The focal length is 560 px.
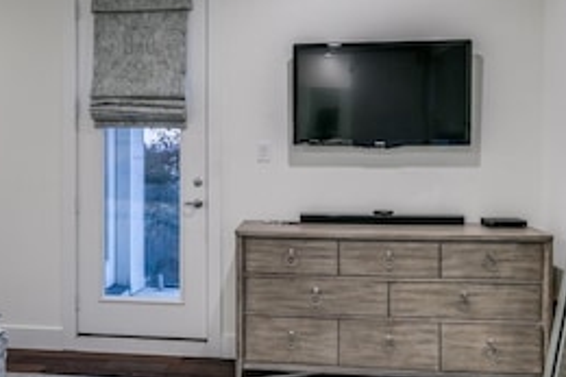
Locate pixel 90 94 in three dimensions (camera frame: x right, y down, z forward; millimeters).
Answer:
(-1244, -605, 3487)

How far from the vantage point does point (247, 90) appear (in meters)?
3.44

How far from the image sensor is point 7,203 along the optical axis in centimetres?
359

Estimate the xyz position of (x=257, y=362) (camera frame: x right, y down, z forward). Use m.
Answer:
(-0.15, 0.92, 3.08)

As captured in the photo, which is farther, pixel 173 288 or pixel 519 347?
pixel 173 288

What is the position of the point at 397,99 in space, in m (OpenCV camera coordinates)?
(0.64, -0.52, 3.28)

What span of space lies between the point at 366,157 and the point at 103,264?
180 cm

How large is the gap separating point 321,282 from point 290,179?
705 millimetres

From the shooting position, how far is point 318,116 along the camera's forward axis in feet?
10.9

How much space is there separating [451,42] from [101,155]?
2.23 meters

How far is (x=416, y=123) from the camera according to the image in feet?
10.8

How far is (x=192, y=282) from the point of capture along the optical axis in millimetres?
3554

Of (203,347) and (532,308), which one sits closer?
(532,308)

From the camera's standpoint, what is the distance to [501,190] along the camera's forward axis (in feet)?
11.2

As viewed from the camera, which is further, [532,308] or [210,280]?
[210,280]

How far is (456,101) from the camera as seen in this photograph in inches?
129

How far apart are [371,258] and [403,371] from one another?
0.60 meters

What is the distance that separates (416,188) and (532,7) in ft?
4.02

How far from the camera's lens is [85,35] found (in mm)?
3476

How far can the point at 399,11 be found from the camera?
3347 mm

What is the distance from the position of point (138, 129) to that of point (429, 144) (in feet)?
5.86
